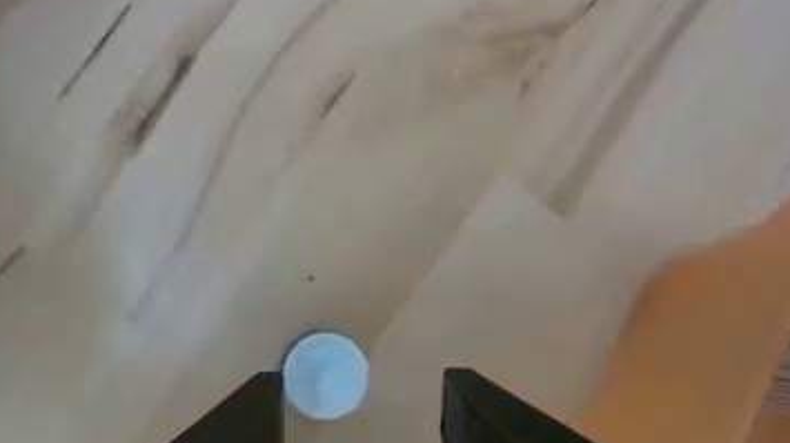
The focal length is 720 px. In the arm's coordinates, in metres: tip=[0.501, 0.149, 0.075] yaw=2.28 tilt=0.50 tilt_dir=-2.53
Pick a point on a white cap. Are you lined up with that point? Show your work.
White cap: at (326, 361)
Spot straight below the gripper: (333, 400)
Offset right in the picture: about -0.001 m
Offset up in the picture: about 0.009 m
Picture right, in the arm's axes = (cos(yaw), sin(yaw)) = (cos(2.28), sin(2.28)) = (-0.651, 0.759)
Picture up, in the arm's axes = (-sin(yaw), cos(yaw)) = (-0.759, -0.651)
Move = offset right * picture right + offset up * picture up = -0.001 * (-0.651, 0.759) + 0.009 * (-0.759, -0.651) = (-0.006, -0.007) m
Goal = tip + move = (0.501, 0.149) + (-0.006, -0.007) = (0.495, 0.142) m
Length of the move = sqrt((-0.006)^2 + (-0.007)^2) = 0.009 m
Lined up (within 0.02 m)? 0.009 < 0.02, so yes
